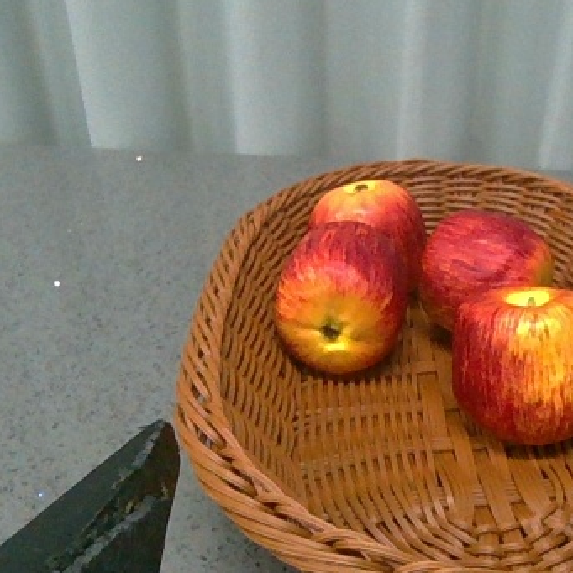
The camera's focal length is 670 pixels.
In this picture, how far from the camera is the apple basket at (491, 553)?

roughly 0.249 meters

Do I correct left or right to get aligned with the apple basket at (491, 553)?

right

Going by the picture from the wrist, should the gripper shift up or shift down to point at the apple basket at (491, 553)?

down

